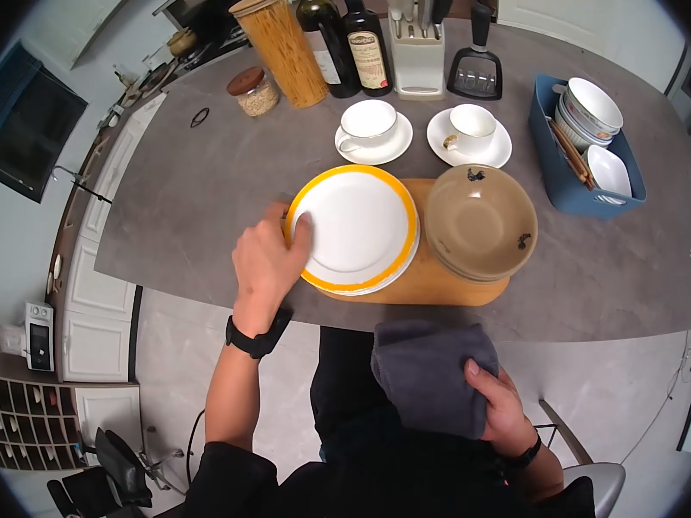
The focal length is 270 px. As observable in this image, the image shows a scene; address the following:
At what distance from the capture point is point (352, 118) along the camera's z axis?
0.389 meters

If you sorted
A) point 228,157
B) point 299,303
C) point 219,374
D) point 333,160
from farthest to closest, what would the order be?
point 228,157 > point 333,160 > point 299,303 > point 219,374

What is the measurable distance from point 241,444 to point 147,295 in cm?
197.6

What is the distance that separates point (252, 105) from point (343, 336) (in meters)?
0.540

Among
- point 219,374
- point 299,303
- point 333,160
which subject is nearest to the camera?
point 219,374

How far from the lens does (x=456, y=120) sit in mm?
338

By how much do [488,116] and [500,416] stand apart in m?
0.408

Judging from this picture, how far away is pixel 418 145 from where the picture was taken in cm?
41.5

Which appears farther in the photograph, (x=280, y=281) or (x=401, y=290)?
(x=401, y=290)

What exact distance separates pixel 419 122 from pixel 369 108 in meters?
0.109

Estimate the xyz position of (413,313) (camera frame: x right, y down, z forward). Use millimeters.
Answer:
(88, 71, 334)

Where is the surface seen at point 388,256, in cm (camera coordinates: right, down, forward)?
(5.2, -0.3, 32.5)

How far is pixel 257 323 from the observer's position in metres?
0.299

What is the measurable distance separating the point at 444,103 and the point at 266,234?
1.367ft

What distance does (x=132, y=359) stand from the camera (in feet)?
4.750

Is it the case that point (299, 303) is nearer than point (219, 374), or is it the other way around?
point (219, 374)

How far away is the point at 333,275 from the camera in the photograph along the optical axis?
1.105 ft

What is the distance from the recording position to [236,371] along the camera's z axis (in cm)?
29.3

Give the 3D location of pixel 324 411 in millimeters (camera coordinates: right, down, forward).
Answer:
(-47, 339, 521)

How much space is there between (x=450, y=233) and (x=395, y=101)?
1.068ft

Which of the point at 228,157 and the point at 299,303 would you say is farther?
the point at 228,157

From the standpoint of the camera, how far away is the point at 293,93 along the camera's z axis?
48.7 centimetres

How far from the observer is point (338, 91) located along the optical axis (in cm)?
47.3
